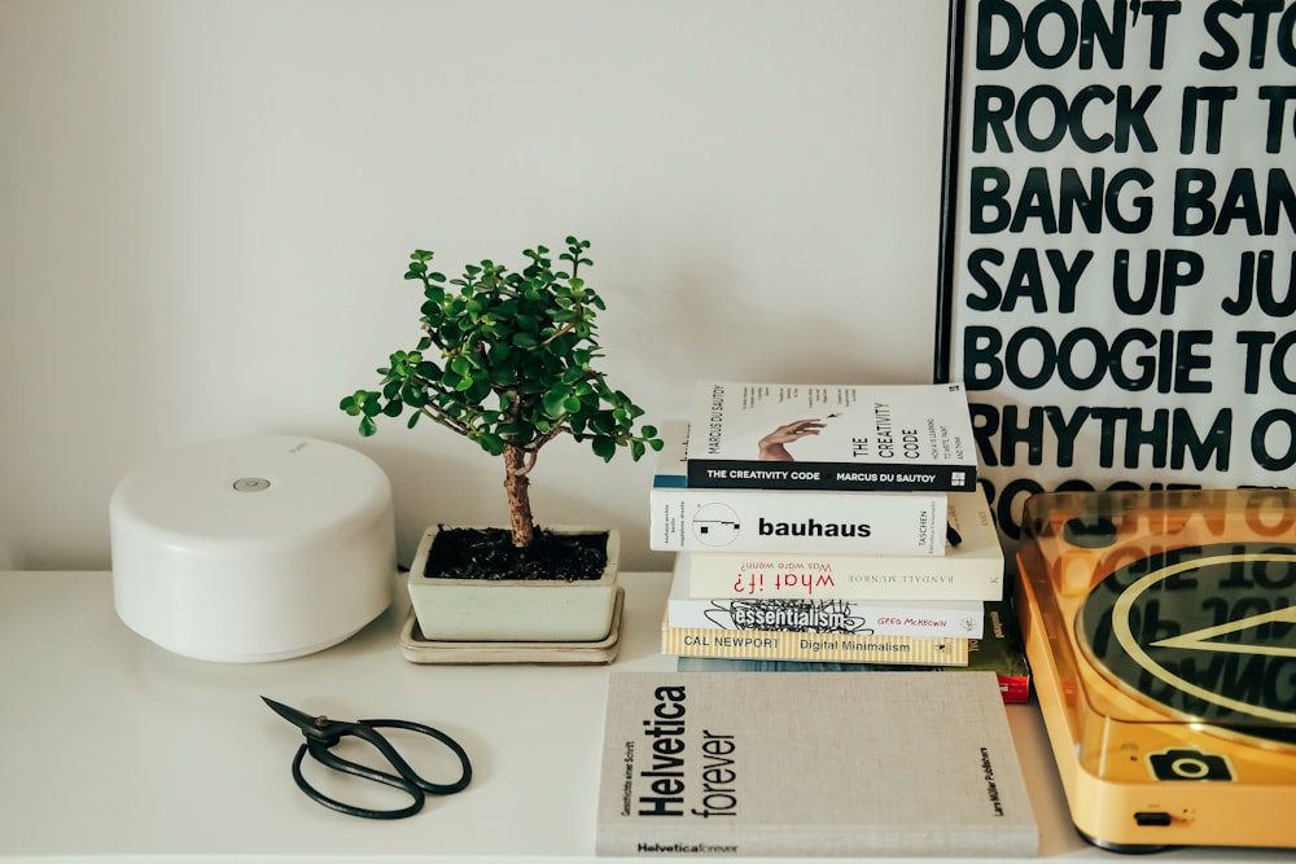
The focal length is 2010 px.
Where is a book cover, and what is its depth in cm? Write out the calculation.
Location: (810, 766)
Edge pixels: (604, 762), (1020, 773)
Size in the image = sqrt((1020 - 604)^2 + (773 - 762)^2) = 416 px
Real size ≈ 24.3 cm
Distance = focal length * real size / size in the image = 2010 * 24.3 / 416 = 117.4 cm
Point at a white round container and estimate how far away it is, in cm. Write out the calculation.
Location: (252, 547)
Edge pixels: (114, 562), (394, 534)
Size in the image = sqrt((394 - 114)^2 + (562 - 534)^2) = 281 px
Real size ≈ 18.1 cm
Distance = focal length * real size / size in the image = 2010 * 18.1 / 281 = 129.5 cm
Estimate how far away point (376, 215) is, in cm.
136.3
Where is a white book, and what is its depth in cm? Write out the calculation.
Location: (865, 570)
Edge pixels: (688, 583), (1002, 555)
Size in the image = sqrt((1002 - 688)^2 + (583 - 555)^2) = 315 px
Real size ≈ 19.9 cm
Distance = focal length * real size / size in the image = 2010 * 19.9 / 315 = 127.0 cm
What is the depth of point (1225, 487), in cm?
137.4
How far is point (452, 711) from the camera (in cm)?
125.7
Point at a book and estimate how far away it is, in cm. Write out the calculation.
Location: (981, 657)
Edge pixels: (675, 667), (1025, 652)
Size in the image = sqrt((1025 - 675)^2 + (667 - 652)^2) = 350 px
Real size ≈ 22.5 cm
Distance = focal length * real size / size in the image = 2010 * 22.5 / 350 = 129.2 cm
